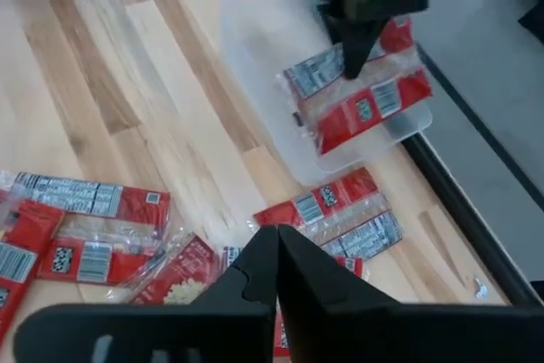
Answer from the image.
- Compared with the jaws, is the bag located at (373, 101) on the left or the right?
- right
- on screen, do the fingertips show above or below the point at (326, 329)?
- above
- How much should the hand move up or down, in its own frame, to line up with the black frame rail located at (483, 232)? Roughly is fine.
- down: 16 cm
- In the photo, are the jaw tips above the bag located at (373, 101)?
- nope
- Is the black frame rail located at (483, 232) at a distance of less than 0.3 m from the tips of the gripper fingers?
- nope
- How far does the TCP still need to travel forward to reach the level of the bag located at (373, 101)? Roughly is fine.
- 26 cm
